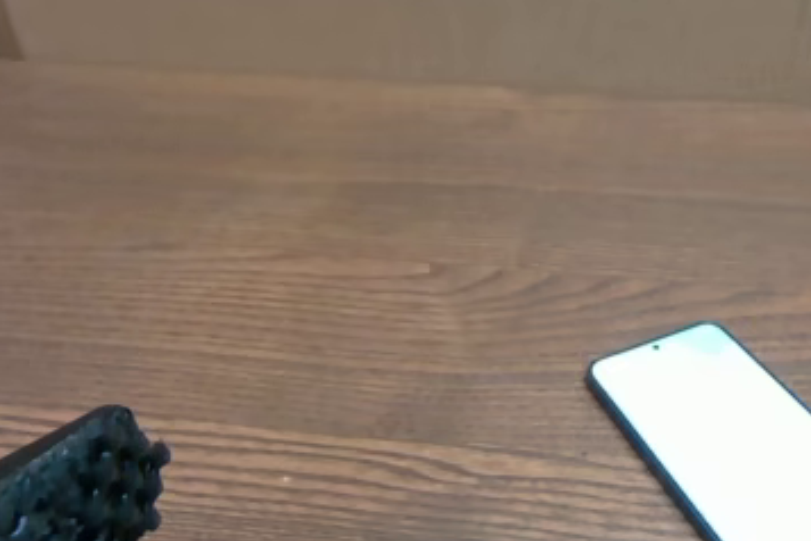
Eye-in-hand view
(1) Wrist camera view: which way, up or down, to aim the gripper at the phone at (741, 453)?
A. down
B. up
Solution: A.
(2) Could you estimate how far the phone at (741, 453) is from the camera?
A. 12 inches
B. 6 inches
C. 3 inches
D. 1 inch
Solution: A.
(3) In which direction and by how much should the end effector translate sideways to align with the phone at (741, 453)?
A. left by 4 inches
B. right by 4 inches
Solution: B.
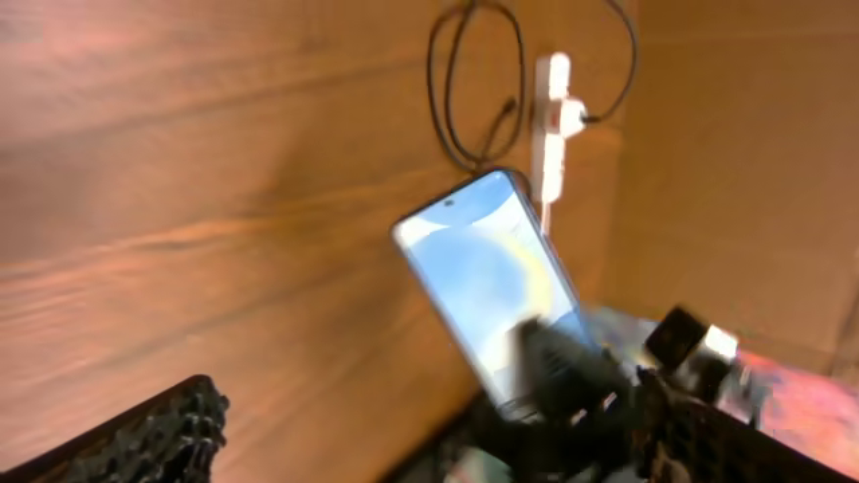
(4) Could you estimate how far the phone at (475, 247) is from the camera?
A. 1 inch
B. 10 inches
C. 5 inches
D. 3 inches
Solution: B.
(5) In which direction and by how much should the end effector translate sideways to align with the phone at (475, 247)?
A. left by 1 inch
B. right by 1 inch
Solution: B.
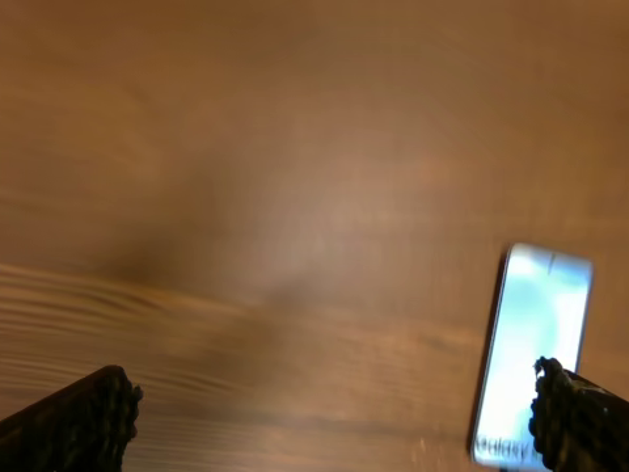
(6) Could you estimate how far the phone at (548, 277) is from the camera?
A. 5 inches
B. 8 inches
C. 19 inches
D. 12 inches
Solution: D.
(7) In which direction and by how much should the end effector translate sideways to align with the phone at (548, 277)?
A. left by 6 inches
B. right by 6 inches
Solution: B.
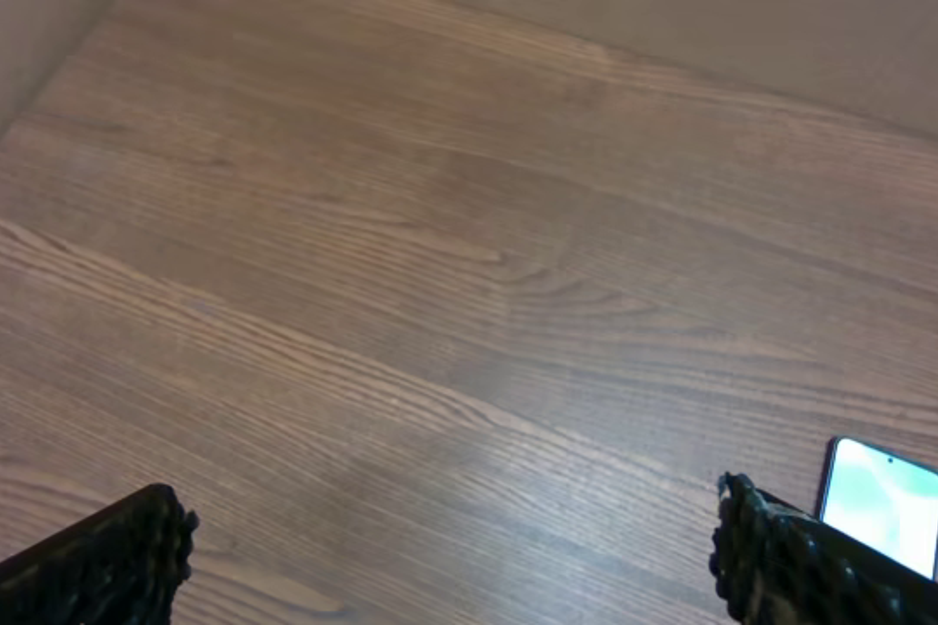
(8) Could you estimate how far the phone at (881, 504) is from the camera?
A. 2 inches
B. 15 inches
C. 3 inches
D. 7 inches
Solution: B.
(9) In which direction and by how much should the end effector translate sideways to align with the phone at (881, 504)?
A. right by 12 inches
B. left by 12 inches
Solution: A.
